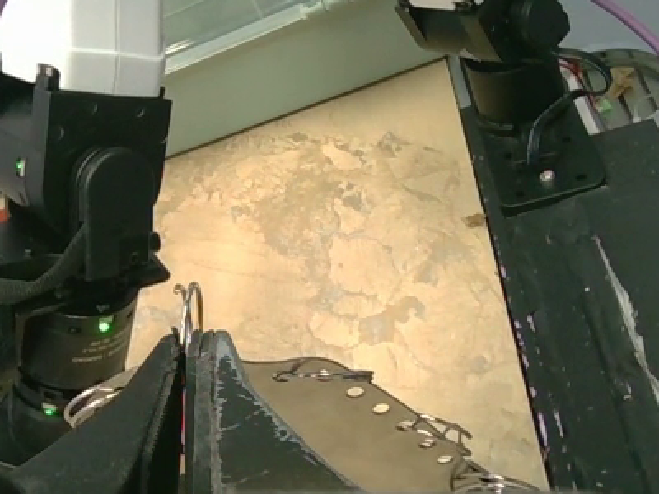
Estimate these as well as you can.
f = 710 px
Q1. What depth would a depth sensor at the camera report for the spot at pixel (x=656, y=438), in cm? Round it. Spell it out.
A1. Thirty-eight centimetres

Q2. Guess how far the spot at pixel (x=256, y=415) is from the lens. In cm, please. Round it. Spell it out.
A2. Ten centimetres

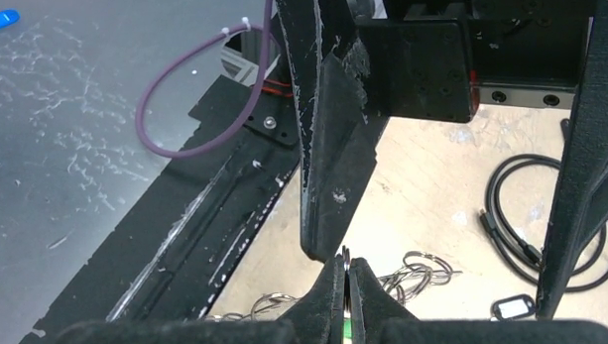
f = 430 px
Q3. What depth would a depth sensor at the camera report for the spot at pixel (x=271, y=45), in cm? Round it. Spell it out.
A3. Fifty-three centimetres

Q4. Guess how far the spot at pixel (x=470, y=39) is from the lens. In cm, please. Round it. Spell it out.
A4. Fifteen centimetres

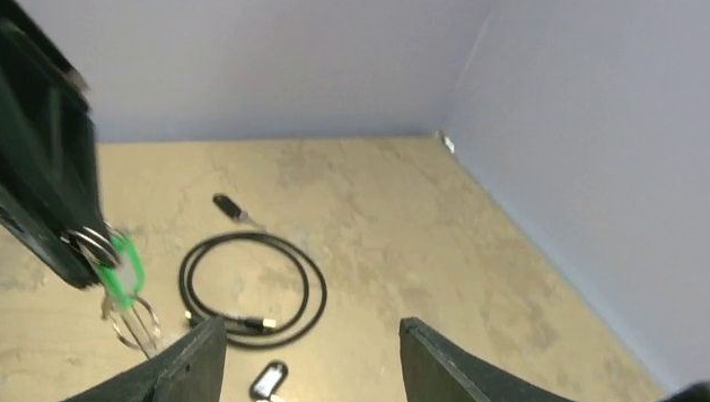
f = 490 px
Q5. What depth would a depth sensor at the camera report for the spot at pixel (x=478, y=290), in cm? Round it. Spell it out.
A5. Sixty-four centimetres

Q6. Guess how far the spot at pixel (x=167, y=270) is from the lens. In cm, please. Round it. Spell it out.
A6. Fifty-two centimetres

